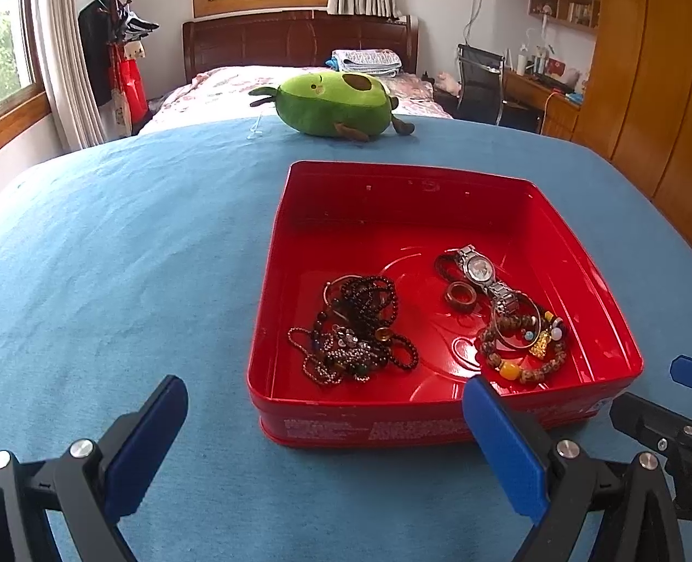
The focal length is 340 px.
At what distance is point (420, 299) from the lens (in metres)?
0.274

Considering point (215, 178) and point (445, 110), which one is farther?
point (445, 110)

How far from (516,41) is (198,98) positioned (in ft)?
8.777

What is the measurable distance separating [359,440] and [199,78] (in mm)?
2530

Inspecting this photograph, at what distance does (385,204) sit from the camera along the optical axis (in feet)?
1.077

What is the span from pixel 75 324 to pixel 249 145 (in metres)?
0.364

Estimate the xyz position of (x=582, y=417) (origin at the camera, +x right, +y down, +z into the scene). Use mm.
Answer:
(174, 97, 186)

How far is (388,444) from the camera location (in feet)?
0.578

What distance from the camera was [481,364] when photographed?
23.2 centimetres

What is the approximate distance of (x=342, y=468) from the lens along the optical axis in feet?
0.580

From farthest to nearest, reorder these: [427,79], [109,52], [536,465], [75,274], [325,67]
1. [427,79]
2. [325,67]
3. [109,52]
4. [75,274]
5. [536,465]

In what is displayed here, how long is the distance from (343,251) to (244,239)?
0.096m

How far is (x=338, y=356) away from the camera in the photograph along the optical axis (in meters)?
0.224

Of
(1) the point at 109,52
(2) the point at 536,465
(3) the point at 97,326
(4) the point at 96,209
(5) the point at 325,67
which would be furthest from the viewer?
(5) the point at 325,67

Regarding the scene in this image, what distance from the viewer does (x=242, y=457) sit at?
0.176 meters

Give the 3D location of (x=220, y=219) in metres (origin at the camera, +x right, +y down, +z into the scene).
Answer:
(-0.132, -0.066, 0.337)

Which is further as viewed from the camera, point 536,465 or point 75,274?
point 75,274

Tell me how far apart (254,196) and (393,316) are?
0.735 feet

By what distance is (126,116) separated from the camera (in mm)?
1651

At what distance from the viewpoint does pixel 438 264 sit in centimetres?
30.0

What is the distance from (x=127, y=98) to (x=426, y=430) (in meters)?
2.364

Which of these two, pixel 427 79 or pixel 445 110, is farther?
pixel 427 79

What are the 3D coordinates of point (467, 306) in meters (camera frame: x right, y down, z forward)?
(0.100, 0.020, 0.263)
